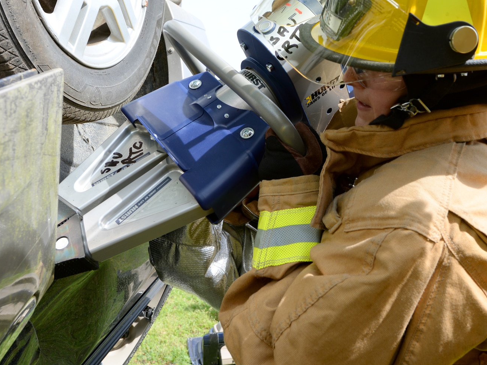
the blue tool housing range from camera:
80.2 cm
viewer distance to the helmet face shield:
78.3 cm
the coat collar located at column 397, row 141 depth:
71.7 cm
